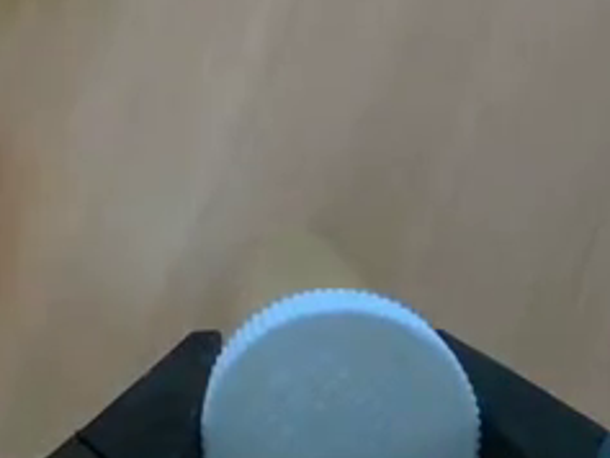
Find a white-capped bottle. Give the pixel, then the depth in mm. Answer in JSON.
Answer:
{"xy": [343, 428], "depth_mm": 78}

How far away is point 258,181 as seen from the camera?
0.141 m

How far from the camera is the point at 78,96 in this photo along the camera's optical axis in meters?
0.141

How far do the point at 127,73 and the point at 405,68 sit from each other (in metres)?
0.047

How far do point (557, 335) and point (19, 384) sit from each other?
0.300ft

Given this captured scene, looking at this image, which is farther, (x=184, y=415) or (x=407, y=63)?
(x=407, y=63)

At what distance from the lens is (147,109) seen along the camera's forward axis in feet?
0.462

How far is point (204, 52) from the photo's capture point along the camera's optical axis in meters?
0.141

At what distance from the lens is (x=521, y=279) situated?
0.142 metres

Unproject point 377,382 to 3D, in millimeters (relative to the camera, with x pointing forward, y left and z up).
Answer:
(78, -6, -14)

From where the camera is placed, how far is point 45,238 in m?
0.141

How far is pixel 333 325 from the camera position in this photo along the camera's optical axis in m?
0.078

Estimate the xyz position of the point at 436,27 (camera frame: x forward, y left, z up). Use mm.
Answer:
(141, -22, 34)

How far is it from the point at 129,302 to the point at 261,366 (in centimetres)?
6.9

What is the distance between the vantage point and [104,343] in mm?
141

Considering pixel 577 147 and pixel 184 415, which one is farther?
pixel 577 147

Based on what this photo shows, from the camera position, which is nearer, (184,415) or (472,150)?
(184,415)

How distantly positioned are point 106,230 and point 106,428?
2.76 inches
